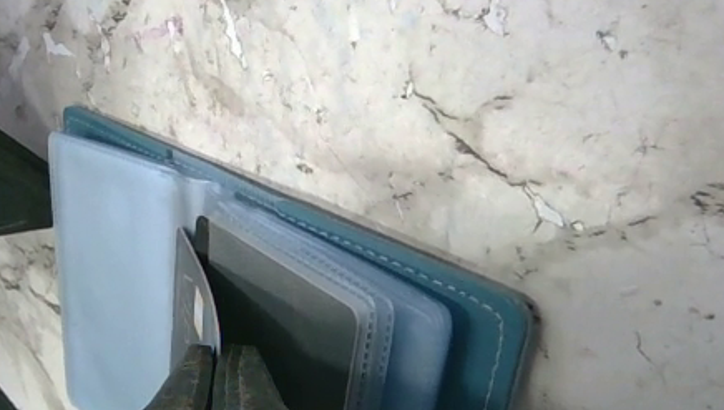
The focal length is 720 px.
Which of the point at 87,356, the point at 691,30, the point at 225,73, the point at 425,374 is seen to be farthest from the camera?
the point at 87,356

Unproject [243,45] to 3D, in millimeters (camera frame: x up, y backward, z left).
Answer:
(35, -158, 26)

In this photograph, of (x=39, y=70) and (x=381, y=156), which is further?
(x=39, y=70)

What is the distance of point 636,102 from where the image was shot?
0.349ft

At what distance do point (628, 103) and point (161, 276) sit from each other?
12.0 cm

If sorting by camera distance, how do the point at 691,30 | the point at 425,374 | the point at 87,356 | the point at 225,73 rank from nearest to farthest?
the point at 691,30 < the point at 425,374 < the point at 225,73 < the point at 87,356

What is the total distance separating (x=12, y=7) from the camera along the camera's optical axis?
0.231m

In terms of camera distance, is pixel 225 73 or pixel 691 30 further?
pixel 225 73

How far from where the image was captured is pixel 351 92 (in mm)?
140

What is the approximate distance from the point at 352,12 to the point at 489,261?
0.169 ft

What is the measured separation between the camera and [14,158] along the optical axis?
0.206 metres

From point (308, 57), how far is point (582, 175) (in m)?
0.060

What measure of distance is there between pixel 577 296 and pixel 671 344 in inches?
0.59

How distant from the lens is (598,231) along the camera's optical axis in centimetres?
11.3

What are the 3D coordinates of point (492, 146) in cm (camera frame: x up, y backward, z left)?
(0.9, -12.2, -2.0)

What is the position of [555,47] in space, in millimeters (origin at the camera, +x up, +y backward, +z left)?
(23, -113, -28)

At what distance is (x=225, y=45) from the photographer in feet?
0.532

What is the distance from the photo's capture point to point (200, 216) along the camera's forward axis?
164 mm

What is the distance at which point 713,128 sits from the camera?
101mm

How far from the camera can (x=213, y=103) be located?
168 mm

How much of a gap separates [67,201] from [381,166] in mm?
109

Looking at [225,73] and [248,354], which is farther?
[225,73]
